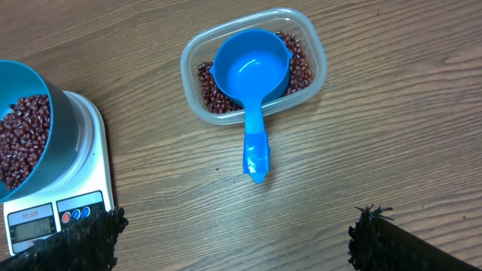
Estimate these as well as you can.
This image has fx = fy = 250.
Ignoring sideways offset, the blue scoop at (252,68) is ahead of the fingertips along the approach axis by 9.9 inches.
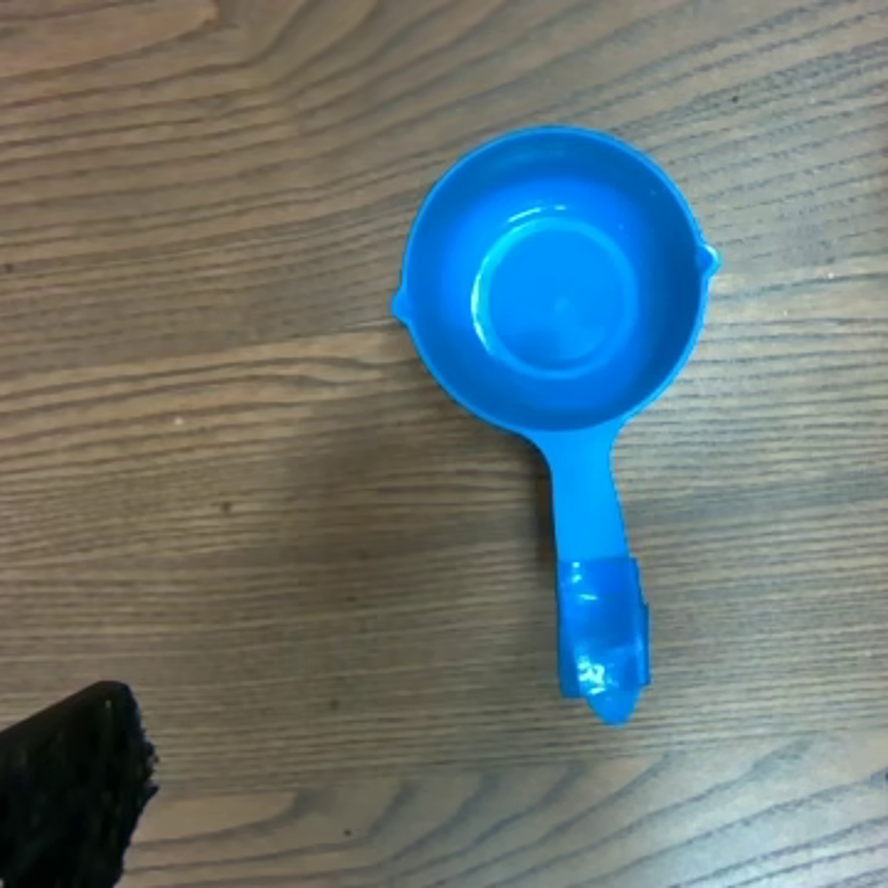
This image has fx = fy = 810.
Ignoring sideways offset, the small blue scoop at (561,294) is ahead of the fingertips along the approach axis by 7.6 inches.
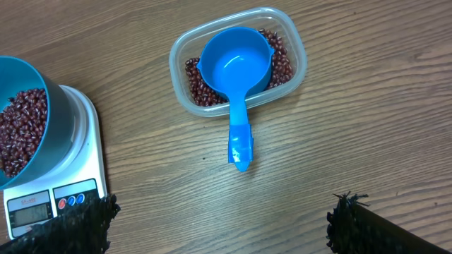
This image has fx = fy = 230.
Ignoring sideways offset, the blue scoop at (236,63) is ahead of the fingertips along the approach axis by 9.8 inches.
